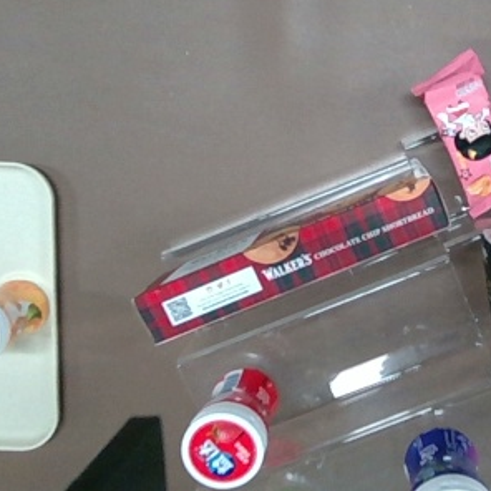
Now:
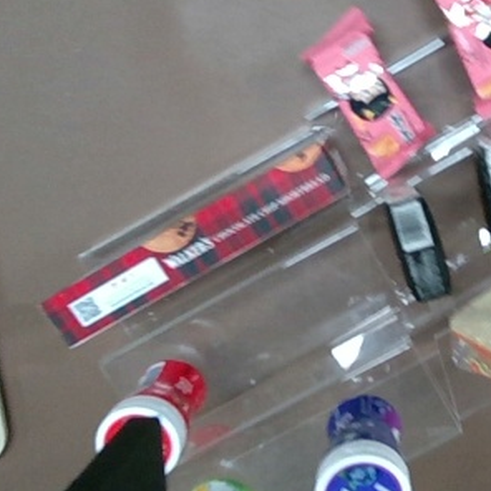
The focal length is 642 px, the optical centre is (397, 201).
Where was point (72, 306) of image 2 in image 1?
[165, 304]
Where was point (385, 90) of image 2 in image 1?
[490, 132]
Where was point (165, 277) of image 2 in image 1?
[259, 287]
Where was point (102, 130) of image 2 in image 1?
[200, 133]
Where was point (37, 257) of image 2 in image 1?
[117, 249]
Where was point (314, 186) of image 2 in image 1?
[418, 217]
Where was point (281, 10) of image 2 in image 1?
[391, 41]
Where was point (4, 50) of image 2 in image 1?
[117, 44]
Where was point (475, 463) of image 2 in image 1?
out of view
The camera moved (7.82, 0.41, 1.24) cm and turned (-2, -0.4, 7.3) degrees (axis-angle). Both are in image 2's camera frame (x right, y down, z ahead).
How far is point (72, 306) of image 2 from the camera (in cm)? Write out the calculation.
Match in image 1: (165, 304)
Lens distortion: small
Without the rotation = (165, 304) rotated by (2, 0.4, -7.3) degrees = (185, 309)
Disparity in x = 185 - 72 = 113 px
Pixels from centre = 185 - 397 = -212 px
Depth = (focal length · move right - pixels from centre · move ahead) / disparity = (642 · 7.82 - (-212) · 1.24) / 113 = (5020.44 - (-262.88)) / 113 = 5283.32 / 113 = 46.8 cm
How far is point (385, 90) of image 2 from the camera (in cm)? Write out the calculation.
Match in image 1: (490, 132)
Lens distortion: small
Without the rotation = (490, 132) rotated by (2, 0.4, -7.3) degrees = (484, 98)
Disparity in x = 484 - 385 = 99 px
Pixels from centre = 484 - 397 = 87 px
Depth = (focal length · move right - pixels from centre · move ahead) / disparity = (642 · 7.82 - 87 · 1.24) / 99 = (5020.44 - 107.88) / 99 = 4912.56 / 99 = 49.6 cm
